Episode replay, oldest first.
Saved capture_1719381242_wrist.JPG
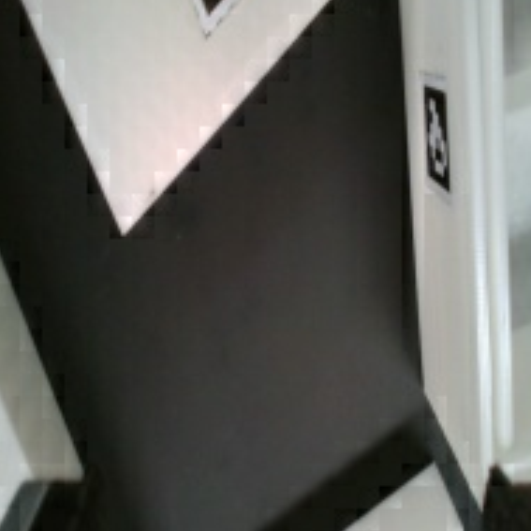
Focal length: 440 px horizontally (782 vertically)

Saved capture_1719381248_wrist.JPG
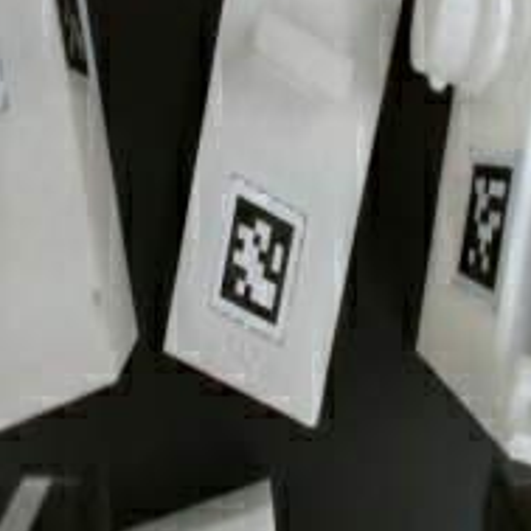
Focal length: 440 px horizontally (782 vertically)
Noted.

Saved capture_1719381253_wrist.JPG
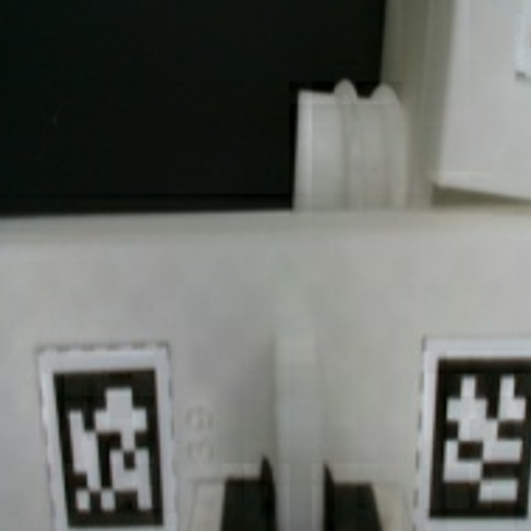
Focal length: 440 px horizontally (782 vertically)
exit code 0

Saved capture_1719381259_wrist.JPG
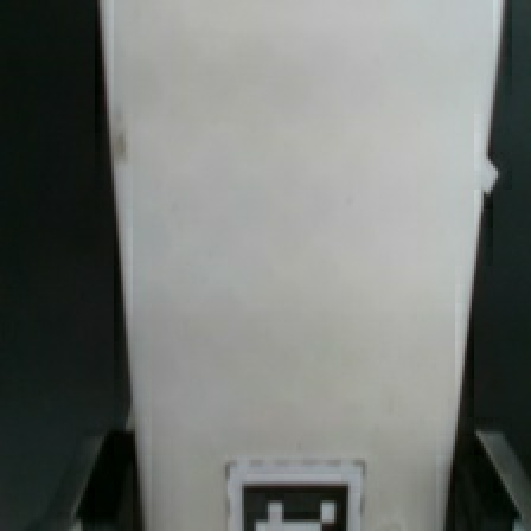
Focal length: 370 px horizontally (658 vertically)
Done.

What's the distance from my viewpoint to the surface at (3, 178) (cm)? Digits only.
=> 20.0
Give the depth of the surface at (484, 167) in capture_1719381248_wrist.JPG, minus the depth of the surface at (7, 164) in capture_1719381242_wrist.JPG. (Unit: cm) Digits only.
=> -5.1
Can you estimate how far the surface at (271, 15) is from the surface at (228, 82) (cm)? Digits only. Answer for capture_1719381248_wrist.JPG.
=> 2.4
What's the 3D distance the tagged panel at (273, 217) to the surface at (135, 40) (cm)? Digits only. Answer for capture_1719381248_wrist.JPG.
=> 5.6
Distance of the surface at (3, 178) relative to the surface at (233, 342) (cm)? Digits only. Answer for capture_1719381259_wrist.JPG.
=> 19.1
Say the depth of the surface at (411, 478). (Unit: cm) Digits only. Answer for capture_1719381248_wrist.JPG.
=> 17.0
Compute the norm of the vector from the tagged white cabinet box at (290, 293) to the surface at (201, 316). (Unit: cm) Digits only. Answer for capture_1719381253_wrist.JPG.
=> 2.1
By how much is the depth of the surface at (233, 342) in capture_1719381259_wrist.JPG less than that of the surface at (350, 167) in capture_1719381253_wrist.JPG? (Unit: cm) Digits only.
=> 2.9
